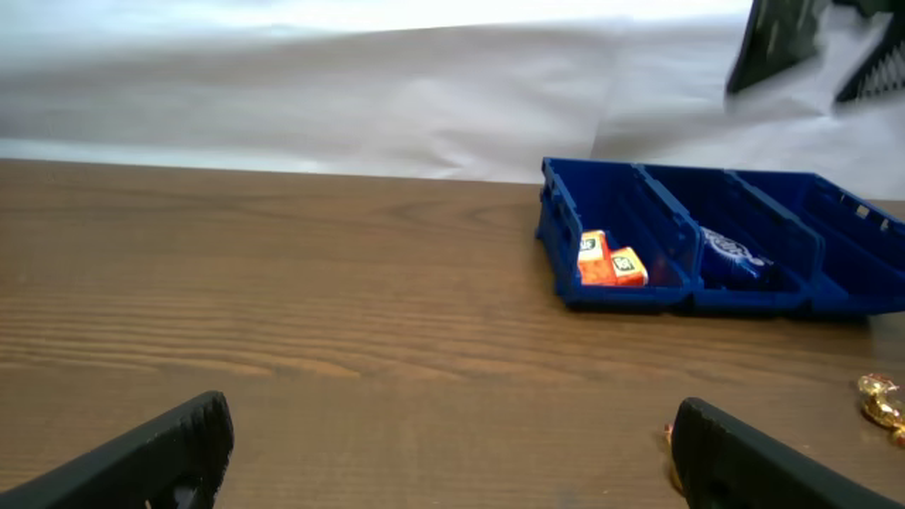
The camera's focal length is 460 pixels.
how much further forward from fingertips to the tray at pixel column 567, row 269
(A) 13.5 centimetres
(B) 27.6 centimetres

(B) 27.6 centimetres

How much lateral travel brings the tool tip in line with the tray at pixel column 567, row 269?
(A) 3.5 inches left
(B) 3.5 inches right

(B) 3.5 inches right

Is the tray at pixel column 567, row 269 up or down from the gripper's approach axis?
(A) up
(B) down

(B) down

